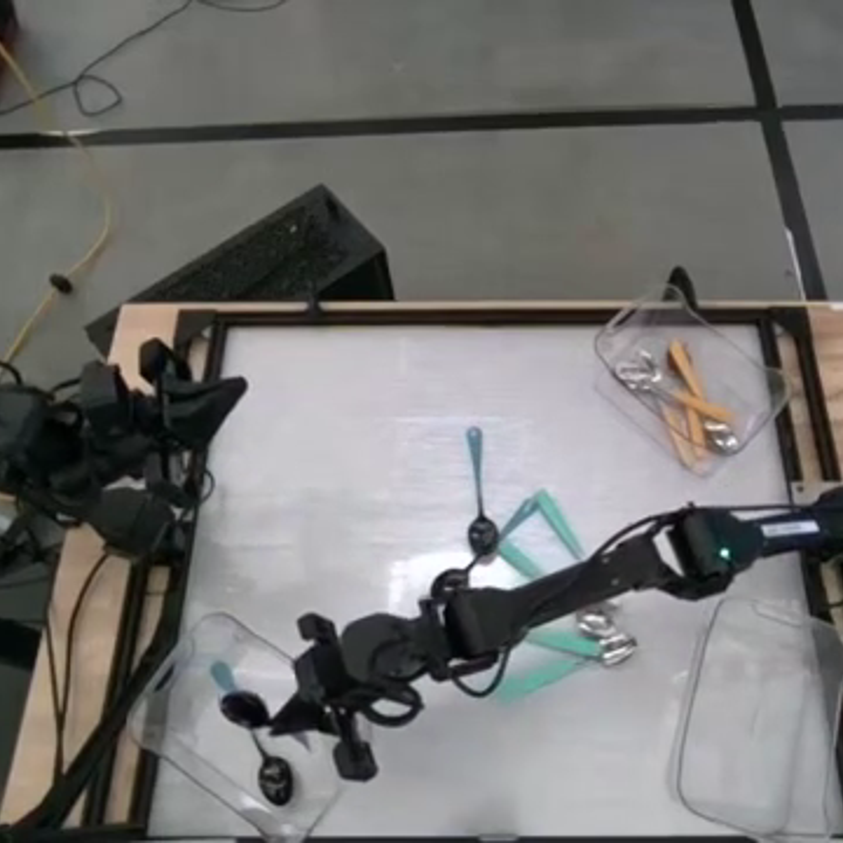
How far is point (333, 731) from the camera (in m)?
0.760
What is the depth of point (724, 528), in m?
0.783
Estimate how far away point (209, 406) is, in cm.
69.7
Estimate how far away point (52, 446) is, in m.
0.665
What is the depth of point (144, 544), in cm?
90.7
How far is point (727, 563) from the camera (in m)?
0.753
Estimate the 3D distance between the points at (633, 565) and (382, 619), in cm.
24.6
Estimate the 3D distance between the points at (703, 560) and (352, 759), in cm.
39.8
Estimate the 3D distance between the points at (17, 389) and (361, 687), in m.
0.422
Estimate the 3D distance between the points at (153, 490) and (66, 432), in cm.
11.3
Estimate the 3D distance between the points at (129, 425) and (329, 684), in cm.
30.6
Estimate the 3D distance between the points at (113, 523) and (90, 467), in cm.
22.8
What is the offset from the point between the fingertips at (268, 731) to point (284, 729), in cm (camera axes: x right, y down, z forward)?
2.2, -0.9, -1.6
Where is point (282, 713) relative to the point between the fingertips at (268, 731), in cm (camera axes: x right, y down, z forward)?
1.7, -2.2, -0.5
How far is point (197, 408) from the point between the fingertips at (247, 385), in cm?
4.9
